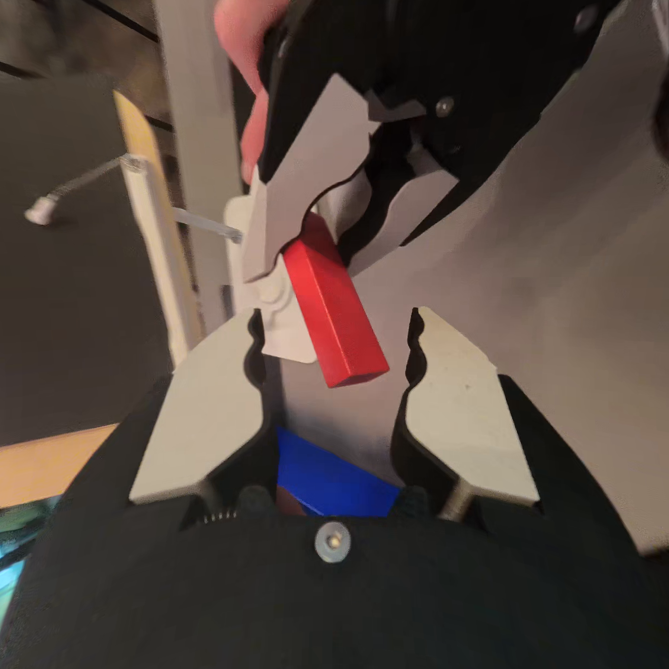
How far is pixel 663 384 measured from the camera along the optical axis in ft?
0.747

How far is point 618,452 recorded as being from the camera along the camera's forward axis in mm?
252

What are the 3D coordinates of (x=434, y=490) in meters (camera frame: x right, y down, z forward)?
(0.022, 0.034, 0.066)

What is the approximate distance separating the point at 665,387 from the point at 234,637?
1.069ft

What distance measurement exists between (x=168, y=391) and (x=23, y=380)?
28.4 cm

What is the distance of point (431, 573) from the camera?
0.150 ft

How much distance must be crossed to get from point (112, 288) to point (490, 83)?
29.4 centimetres

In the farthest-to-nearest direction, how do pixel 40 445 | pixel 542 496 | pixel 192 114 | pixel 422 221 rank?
pixel 192 114
pixel 40 445
pixel 422 221
pixel 542 496

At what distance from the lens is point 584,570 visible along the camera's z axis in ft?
0.161

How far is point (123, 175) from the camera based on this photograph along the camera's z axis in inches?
9.84

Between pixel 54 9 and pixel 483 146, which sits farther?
pixel 54 9

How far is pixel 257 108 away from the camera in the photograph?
11.7 centimetres

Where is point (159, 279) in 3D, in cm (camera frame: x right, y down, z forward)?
(-14.6, -4.7, 25.2)

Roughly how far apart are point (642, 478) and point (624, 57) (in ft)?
1.040

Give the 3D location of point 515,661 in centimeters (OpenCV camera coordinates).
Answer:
(2.3, 4.1, 3.8)

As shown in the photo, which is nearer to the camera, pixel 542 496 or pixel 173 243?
pixel 542 496

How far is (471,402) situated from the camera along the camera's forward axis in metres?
0.079

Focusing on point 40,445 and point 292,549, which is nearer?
point 292,549

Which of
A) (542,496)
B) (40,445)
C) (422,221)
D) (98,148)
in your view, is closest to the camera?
(542,496)

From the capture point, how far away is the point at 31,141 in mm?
238

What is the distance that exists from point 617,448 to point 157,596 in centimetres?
34.2

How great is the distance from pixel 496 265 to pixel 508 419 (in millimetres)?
238

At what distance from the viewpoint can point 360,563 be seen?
0.047 m
